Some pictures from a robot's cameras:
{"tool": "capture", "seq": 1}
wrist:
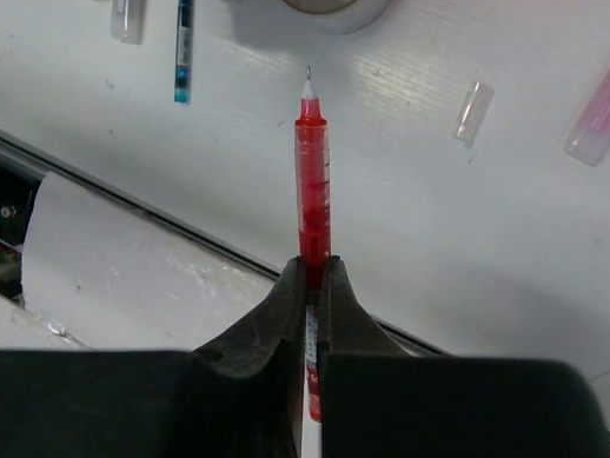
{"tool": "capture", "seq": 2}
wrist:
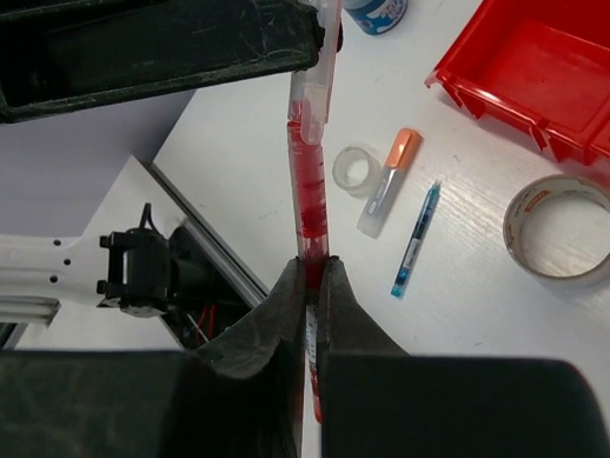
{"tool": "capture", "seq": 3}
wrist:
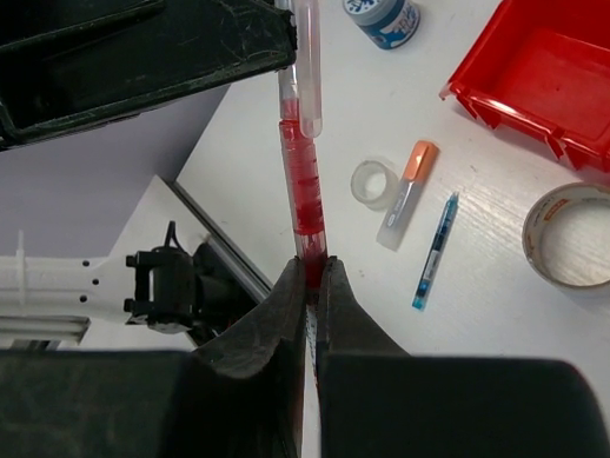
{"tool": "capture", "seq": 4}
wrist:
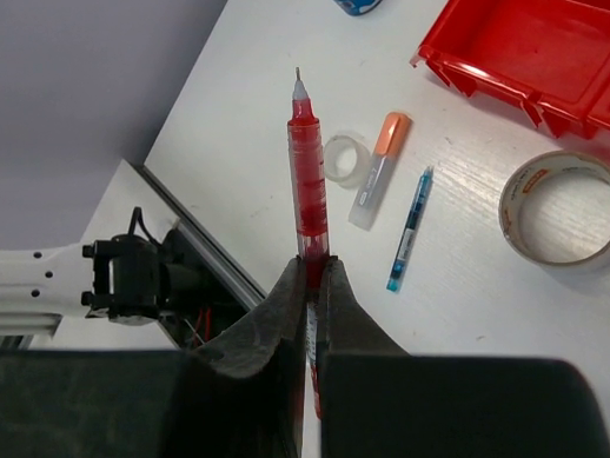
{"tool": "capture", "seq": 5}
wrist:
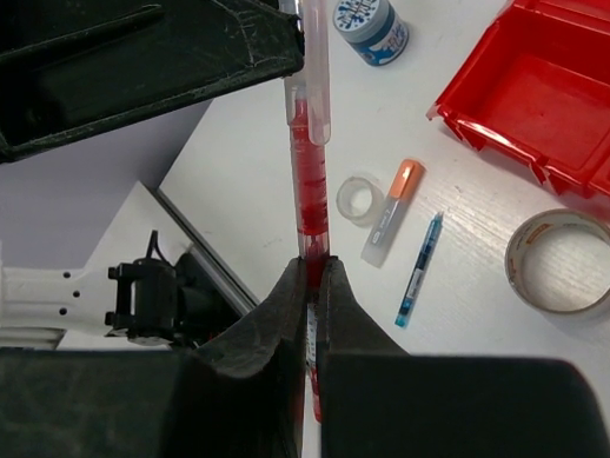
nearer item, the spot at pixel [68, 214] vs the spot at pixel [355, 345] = The spot at pixel [355, 345]
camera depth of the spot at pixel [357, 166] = 53.5 centimetres
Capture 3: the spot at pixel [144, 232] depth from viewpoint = 77.6 centimetres
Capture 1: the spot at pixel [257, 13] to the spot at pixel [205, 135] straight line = 10.4 centimetres
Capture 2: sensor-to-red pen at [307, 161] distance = 12.8 centimetres
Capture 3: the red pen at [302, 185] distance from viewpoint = 13.2 centimetres
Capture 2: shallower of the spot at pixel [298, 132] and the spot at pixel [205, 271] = The spot at pixel [298, 132]
